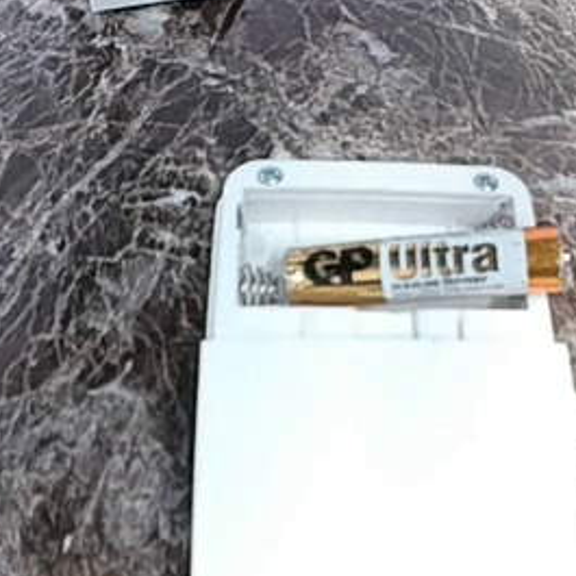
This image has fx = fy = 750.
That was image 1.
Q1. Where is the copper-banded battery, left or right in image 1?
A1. right

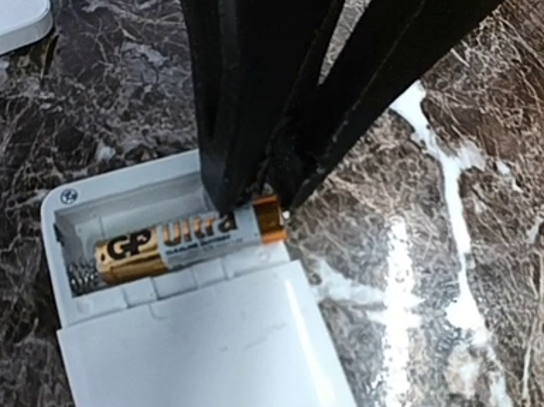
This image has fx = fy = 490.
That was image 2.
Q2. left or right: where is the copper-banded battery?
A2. left

